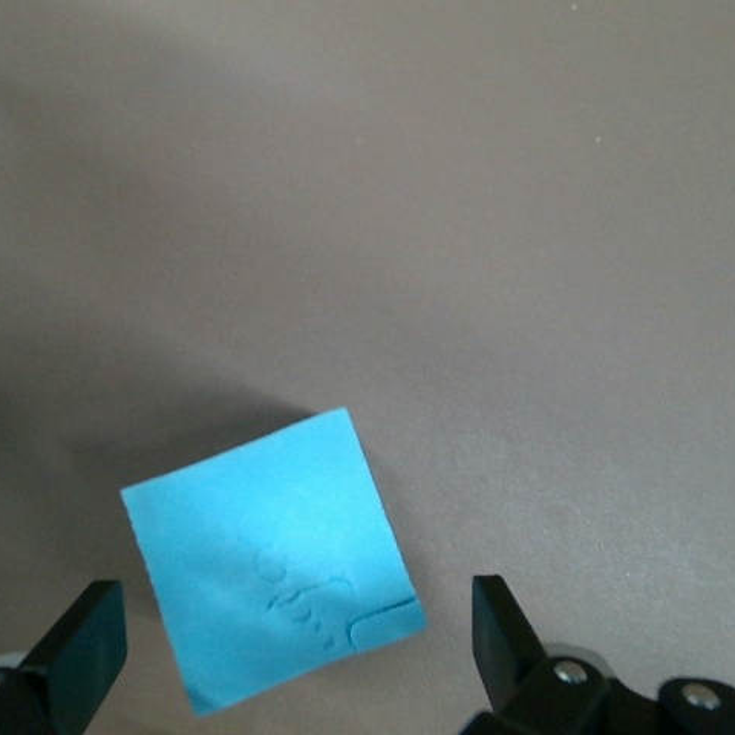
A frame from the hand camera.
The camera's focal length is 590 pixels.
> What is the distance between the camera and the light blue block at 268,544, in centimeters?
Approximately 14.9 cm.
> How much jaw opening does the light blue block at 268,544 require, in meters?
About 0.060 m.
